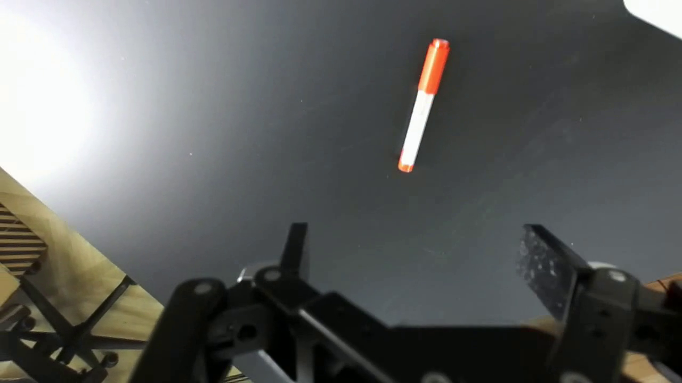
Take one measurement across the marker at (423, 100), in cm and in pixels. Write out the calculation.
Actual size ≈ 14.0 cm
Opposite edges: (404, 171), (441, 39)
Size in the image = √((441 - 404)² + (171 - 39)²) = 137 px
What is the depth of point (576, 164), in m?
0.447
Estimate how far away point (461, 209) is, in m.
0.479
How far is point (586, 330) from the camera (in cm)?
8.7
